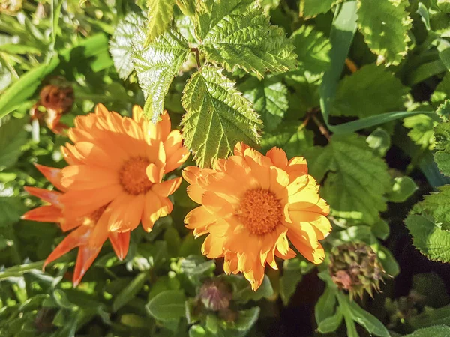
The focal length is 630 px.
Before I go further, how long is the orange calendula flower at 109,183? ~7.5 cm.
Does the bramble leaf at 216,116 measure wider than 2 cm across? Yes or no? Yes.
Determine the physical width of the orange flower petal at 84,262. ~0.6 cm.
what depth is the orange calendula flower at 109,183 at ~25.7 cm.
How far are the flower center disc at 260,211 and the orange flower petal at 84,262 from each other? ~7.3 cm.
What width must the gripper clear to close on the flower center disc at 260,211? ~1.7 cm.
